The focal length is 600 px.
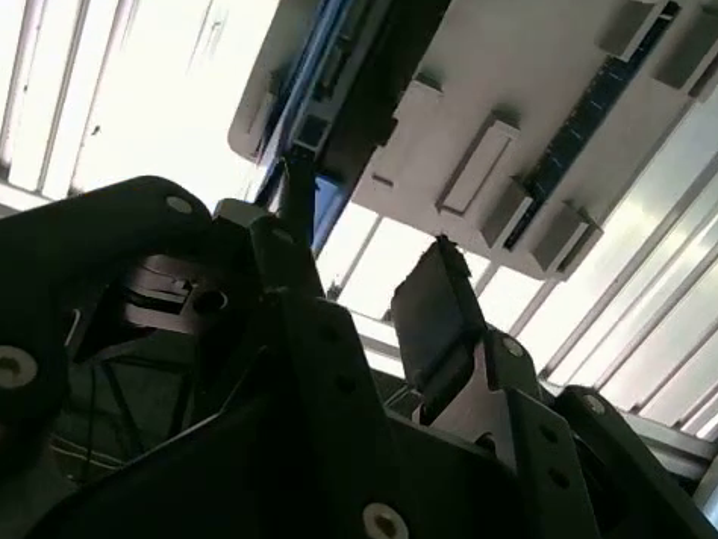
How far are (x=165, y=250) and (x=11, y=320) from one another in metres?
0.033

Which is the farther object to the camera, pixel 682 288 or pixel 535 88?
pixel 682 288

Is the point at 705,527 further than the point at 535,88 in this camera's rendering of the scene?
No

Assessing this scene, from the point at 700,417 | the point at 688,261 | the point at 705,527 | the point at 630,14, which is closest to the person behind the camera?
the point at 705,527

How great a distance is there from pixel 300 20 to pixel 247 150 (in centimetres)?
6.9

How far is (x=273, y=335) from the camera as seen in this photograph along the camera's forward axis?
0.289 ft

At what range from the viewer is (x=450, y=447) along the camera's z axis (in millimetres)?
89

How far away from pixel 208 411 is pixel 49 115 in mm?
265

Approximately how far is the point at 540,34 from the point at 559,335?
19.4cm

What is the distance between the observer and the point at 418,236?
1.157 feet

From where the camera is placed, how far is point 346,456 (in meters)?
0.069

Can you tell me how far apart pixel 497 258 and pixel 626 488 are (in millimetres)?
261

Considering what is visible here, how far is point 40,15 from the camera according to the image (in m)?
0.278

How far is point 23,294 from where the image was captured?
0.071m

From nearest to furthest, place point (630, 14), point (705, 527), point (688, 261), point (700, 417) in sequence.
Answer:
1. point (705, 527)
2. point (630, 14)
3. point (688, 261)
4. point (700, 417)

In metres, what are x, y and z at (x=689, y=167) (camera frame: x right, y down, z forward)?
(0.184, -0.057, 0.343)

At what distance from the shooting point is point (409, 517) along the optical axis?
6.6 centimetres

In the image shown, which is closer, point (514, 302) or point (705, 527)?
point (705, 527)

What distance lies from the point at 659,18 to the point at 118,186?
0.867ft

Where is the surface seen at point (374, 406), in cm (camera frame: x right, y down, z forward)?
(0.2, 1.8, 7.9)

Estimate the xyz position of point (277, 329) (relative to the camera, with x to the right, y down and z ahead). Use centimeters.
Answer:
(-1.2, 0.9, 8.8)

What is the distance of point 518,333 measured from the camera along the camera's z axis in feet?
1.297

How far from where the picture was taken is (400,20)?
0.146 m
